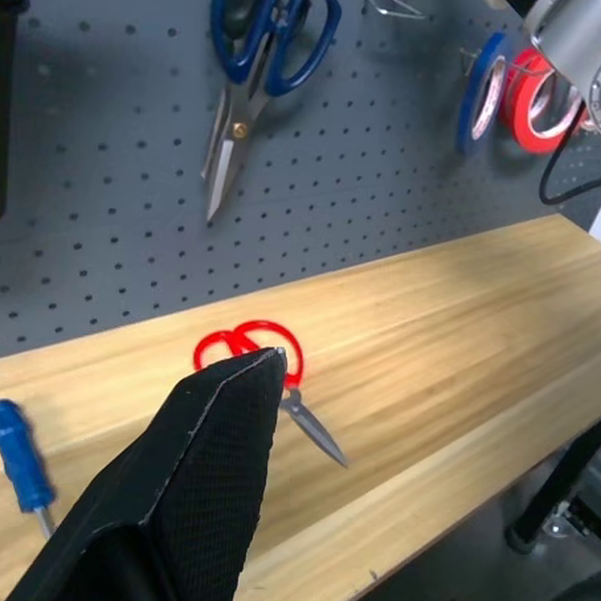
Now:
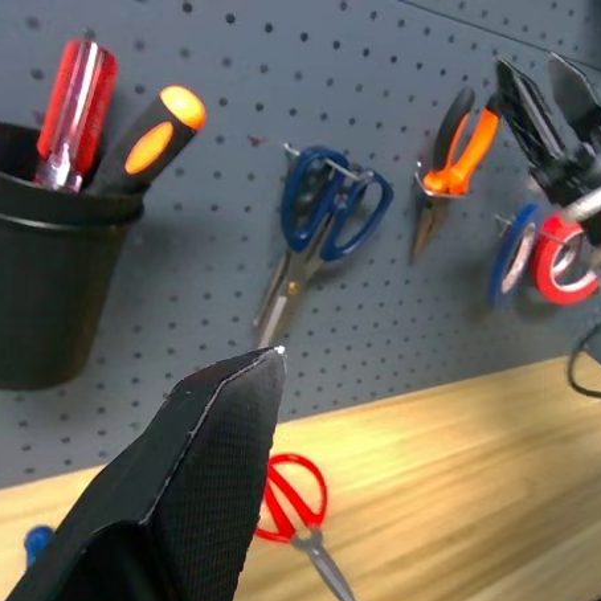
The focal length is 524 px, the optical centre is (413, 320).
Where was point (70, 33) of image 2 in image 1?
out of view
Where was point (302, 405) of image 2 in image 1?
[268, 273]
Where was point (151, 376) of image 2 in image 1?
[95, 241]
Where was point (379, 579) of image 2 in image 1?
[362, 430]
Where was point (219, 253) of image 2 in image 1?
[146, 90]
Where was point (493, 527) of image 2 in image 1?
[473, 378]
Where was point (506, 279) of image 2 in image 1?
[476, 126]
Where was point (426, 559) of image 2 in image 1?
[408, 410]
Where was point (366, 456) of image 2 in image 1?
[340, 319]
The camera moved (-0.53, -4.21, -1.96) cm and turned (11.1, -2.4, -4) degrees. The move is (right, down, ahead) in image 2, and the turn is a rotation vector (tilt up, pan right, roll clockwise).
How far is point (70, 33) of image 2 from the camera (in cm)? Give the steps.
Same point in image 1: out of view, so can't triangulate
Depth by eye ≈ 26.3 cm
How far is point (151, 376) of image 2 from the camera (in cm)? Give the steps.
Same point in image 1: (95, 241)
Lens distortion: small
Without the rotation = (95, 241) rotated by (-11.1, 2.4, 4) degrees = (131, 323)
Parallax in y = 323 − 376 = -53 px
Pixels from centre = 323 − 320 = 3 px
Depth = (focal length × move down − pixels from centre × move ahead) ÷ parallax = (524 × (-4.21) − 3 × (-1.96)) ÷ (-53) = (-2206.04 − (-5.88)) ÷ (-53) = -2200.16 ÷ (-53) = 41.5 cm
